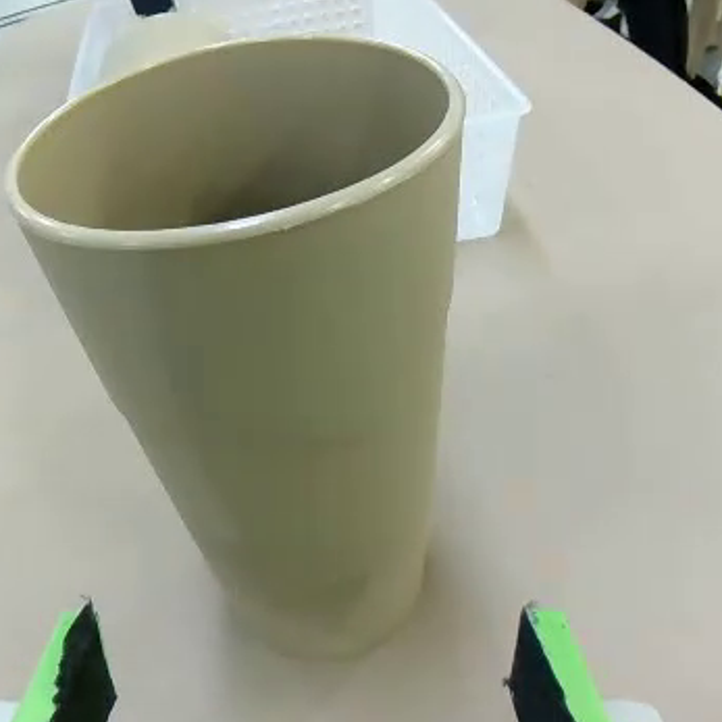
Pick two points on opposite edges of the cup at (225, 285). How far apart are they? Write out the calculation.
Physical size: about 13.1 cm
Edges: (208, 559), (242, 40)
Size in pixels = sqrt((242 - 208)^2 + (559 - 40)^2) = 520 px
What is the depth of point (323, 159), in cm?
17.7
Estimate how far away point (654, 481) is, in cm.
25.0
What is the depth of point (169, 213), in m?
0.182
